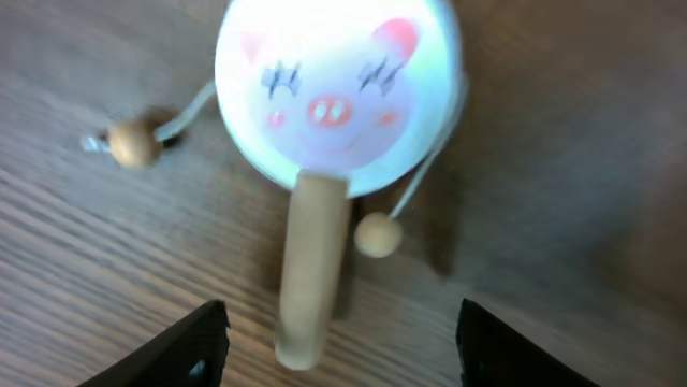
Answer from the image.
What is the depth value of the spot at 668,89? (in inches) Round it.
3 inches
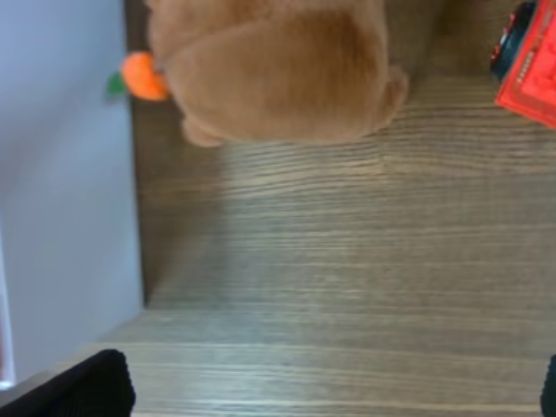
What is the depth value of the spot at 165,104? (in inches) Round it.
11 inches
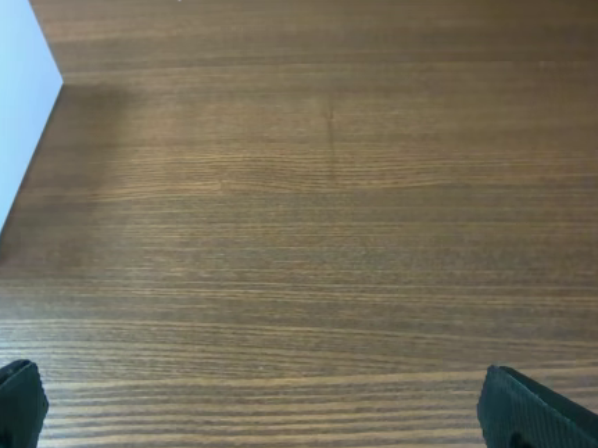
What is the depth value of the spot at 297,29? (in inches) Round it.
16 inches
